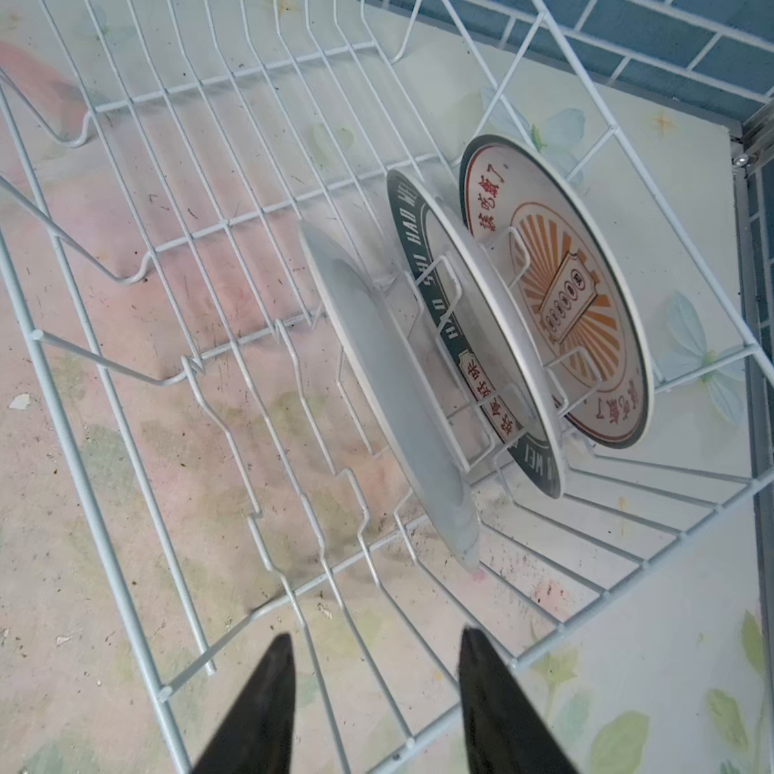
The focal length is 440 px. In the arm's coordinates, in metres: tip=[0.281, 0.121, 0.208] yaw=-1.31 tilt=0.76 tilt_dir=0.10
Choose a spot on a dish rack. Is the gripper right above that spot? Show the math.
Dish rack: pixel (269, 46)
Where the gripper would land: (324, 581)
Error right in the picture ≈ -0.057 m
Error up in the picture ≈ 0.403 m
Picture right, in the arm's axes = (cos(yaw), sin(yaw)) = (cos(-1.31), sin(-1.31)) = (0.258, -0.966)
Picture up, in the arm's axes = (-sin(yaw), cos(yaw)) = (0.966, 0.258)
Move = error right · picture right + error up · picture up = -0.057 · (0.258, -0.966) + 0.403 · (0.966, 0.258) = (0.375, 0.159) m
Goal = tip + move = (0.281, 0.121) + (0.375, 0.159) = (0.656, 0.280) m
Length of the move = √(0.375² + 0.159²) = 0.407 m
Lined up (within 0.02 m)? 0.407 ≥ 0.02, so no
